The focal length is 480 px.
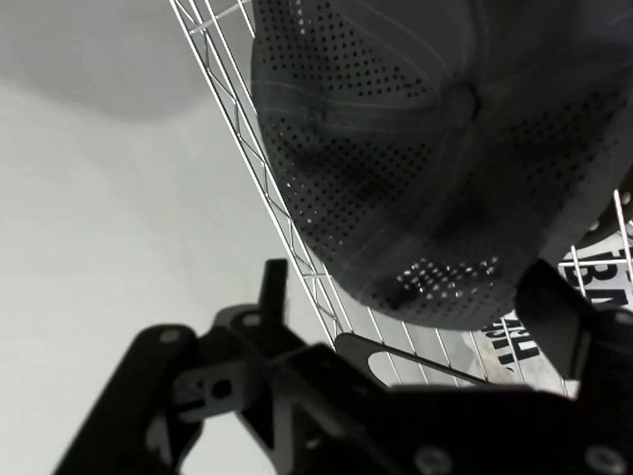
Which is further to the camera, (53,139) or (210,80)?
(53,139)

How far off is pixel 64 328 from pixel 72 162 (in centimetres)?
20.6

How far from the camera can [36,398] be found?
1.758ft

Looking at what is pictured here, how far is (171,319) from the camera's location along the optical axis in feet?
2.15

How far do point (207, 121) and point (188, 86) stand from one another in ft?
0.19

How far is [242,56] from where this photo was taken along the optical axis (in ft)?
1.30

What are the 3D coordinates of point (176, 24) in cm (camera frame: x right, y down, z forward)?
(-22.0, -33.6, 76.2)

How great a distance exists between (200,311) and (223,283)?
5.6 cm

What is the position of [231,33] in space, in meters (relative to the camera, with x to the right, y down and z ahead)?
(-0.069, -0.166, 0.395)

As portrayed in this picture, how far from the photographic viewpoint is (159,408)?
0.291 ft

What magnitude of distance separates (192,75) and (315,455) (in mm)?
764

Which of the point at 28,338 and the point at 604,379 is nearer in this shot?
the point at 604,379

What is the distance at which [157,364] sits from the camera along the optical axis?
101mm

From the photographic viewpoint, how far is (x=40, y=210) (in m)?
0.57

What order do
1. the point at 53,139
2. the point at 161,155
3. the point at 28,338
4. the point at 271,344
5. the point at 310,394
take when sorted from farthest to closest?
the point at 161,155, the point at 53,139, the point at 28,338, the point at 271,344, the point at 310,394

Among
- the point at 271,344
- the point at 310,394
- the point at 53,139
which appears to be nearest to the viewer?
the point at 310,394

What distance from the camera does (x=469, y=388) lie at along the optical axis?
98 millimetres

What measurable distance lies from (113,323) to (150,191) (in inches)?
7.31

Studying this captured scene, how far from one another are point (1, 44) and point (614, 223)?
0.75 meters

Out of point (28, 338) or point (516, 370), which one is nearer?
point (28, 338)

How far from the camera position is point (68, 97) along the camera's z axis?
625mm

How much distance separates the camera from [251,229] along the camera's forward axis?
0.77 metres

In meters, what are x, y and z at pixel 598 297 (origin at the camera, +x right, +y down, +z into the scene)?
(0.337, 0.072, 0.578)
